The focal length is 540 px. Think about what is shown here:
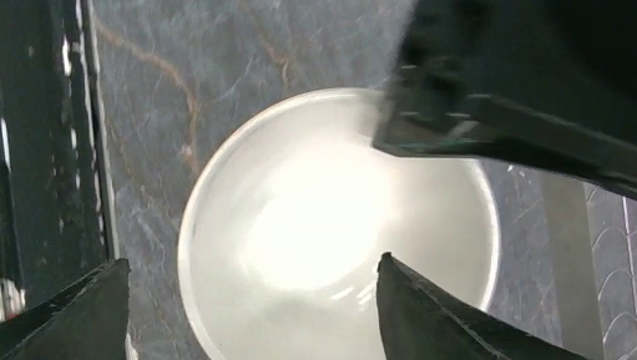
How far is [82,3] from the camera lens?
0.25 metres

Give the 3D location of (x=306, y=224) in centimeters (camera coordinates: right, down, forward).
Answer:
(-0.6, 1.8, 22.0)

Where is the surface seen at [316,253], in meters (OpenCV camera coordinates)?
(-0.002, 0.031, 0.223)

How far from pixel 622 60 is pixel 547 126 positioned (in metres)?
0.02

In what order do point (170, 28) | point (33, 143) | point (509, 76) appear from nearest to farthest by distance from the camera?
point (509, 76), point (33, 143), point (170, 28)

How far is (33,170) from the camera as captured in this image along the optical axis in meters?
0.23

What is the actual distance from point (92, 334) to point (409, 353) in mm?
68

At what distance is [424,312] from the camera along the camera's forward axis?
10.9 cm

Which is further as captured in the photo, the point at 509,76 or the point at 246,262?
the point at 246,262

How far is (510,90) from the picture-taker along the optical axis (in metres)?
0.11

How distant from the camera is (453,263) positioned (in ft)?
0.70

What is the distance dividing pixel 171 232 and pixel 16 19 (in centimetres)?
12.2

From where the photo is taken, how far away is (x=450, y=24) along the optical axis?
0.12m

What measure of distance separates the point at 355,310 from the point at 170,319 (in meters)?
0.10

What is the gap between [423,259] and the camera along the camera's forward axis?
22.0cm

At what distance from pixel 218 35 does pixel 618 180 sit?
0.22 meters

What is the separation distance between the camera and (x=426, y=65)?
116 mm

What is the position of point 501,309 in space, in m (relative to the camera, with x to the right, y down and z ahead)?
(0.148, 0.106, 0.451)

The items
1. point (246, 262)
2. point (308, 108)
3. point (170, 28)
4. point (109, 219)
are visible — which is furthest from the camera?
point (170, 28)

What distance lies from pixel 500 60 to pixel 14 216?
8.20 inches

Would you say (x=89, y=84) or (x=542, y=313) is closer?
(x=89, y=84)

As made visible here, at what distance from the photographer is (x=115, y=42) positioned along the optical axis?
10.15 inches
